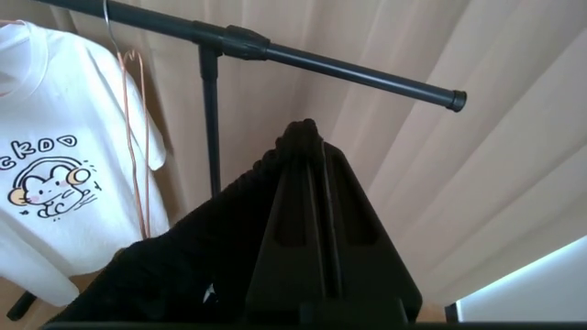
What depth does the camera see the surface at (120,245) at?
93.7cm

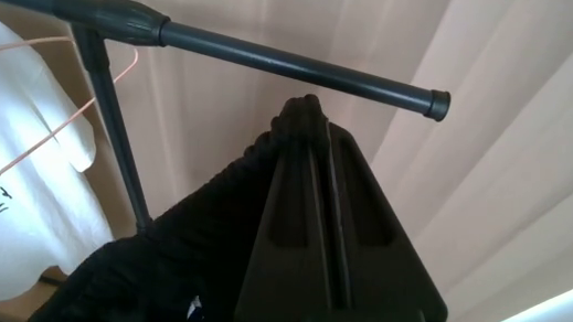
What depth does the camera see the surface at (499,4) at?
45.2cm

